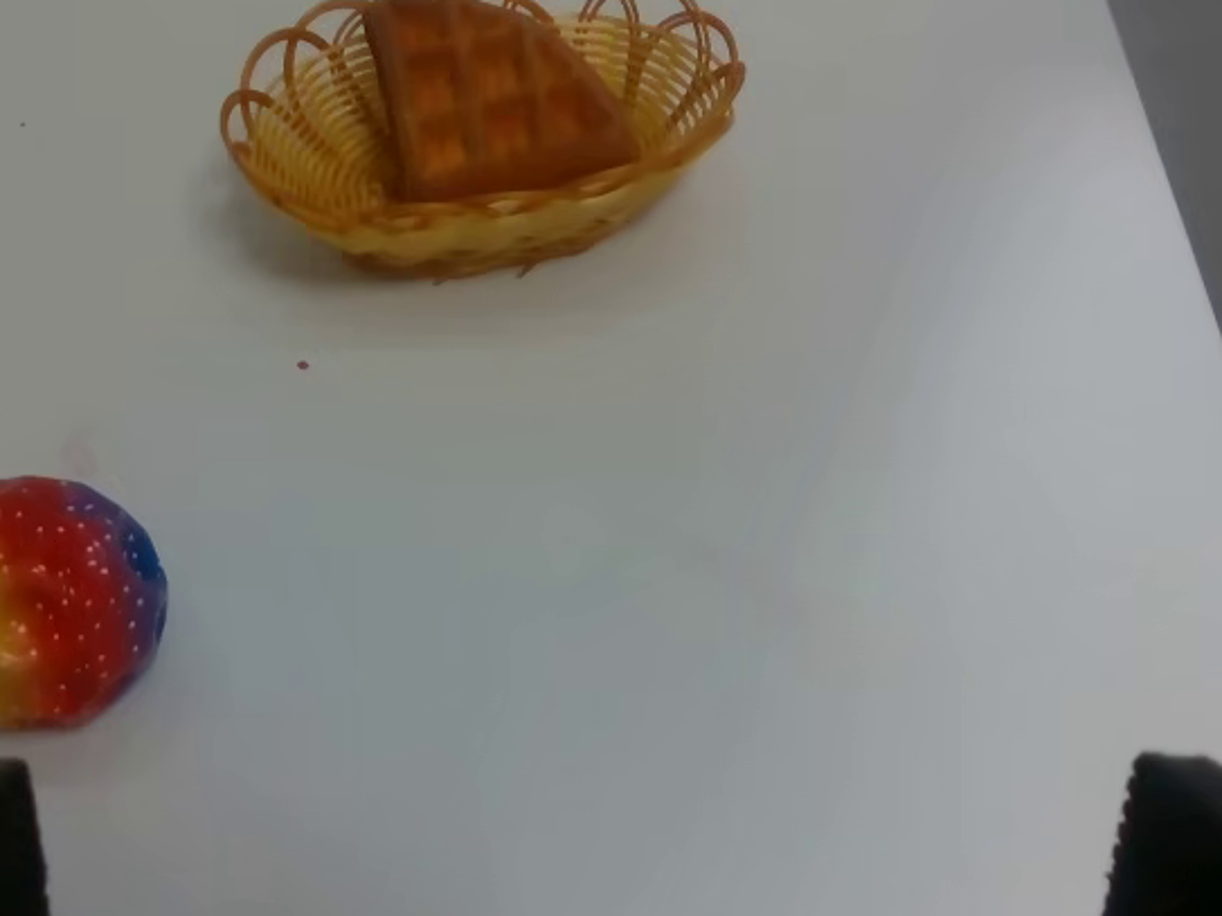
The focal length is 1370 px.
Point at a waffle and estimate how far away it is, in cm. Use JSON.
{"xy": [496, 104], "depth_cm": 44.5}
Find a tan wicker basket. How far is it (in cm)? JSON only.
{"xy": [316, 149], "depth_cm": 47.6}
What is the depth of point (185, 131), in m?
0.522
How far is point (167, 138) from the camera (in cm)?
52.0
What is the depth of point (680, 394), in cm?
44.6
